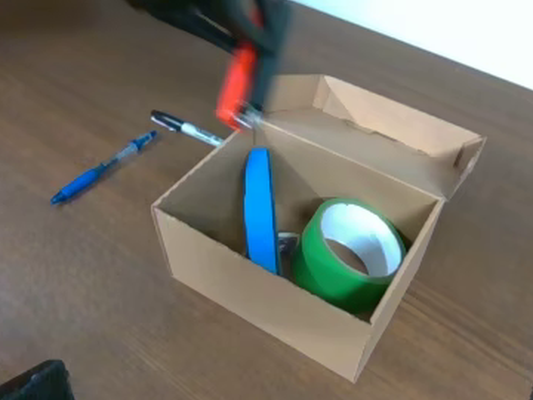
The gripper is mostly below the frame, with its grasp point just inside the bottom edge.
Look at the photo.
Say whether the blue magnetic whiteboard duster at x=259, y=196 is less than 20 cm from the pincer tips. no
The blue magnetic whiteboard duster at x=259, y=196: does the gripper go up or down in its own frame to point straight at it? down
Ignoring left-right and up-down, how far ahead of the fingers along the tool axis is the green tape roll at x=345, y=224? roughly 32.6 cm
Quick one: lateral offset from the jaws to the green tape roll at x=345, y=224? right: 3.4 cm
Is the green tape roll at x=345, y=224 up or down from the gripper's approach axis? down
